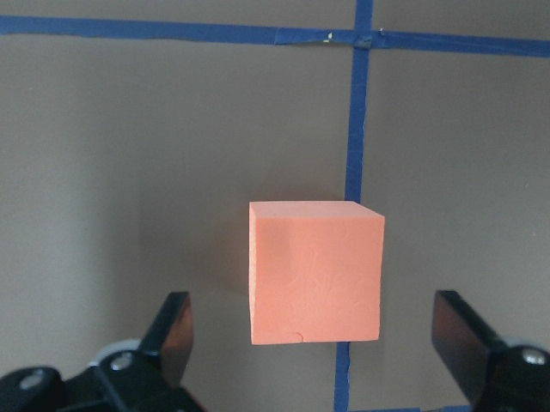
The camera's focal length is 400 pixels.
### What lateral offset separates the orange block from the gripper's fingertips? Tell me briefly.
0.3 cm right, more or less.

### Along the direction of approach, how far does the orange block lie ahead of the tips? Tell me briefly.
2.5 cm from the fingertips.

